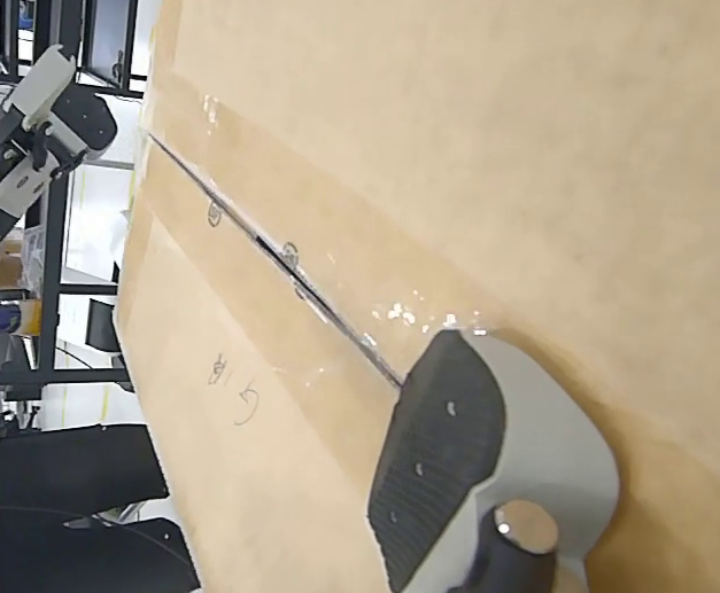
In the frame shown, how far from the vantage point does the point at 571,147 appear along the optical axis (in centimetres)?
9.7

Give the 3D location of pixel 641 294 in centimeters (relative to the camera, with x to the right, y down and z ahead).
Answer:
(3.9, 0.0, 9.1)

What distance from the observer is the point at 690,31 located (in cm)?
8.7

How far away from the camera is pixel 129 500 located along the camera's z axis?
825mm

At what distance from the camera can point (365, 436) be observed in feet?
0.433

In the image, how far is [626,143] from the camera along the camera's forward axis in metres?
0.091

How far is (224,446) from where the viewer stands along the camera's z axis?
0.587ft

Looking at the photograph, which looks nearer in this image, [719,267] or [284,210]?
[719,267]

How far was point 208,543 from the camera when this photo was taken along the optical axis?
0.183 meters

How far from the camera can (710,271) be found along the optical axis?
0.285 feet

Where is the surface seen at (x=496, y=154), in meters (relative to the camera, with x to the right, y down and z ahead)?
(0.023, -0.024, 0.106)

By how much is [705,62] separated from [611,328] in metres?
0.039

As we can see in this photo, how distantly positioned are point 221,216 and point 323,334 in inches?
2.73

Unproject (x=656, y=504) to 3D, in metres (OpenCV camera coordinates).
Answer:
(0.042, 0.031, 0.092)

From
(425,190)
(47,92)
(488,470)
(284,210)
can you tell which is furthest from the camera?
(47,92)

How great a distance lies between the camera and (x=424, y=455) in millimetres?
92

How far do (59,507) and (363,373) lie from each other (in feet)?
2.643

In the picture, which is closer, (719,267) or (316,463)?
(719,267)

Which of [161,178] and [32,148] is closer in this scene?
[161,178]

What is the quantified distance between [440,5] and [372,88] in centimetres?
2.2

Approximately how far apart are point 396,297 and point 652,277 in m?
0.048

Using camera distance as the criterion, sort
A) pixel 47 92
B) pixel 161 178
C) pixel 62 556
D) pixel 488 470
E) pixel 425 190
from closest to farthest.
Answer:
pixel 488 470
pixel 425 190
pixel 161 178
pixel 47 92
pixel 62 556

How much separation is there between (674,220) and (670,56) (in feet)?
0.076
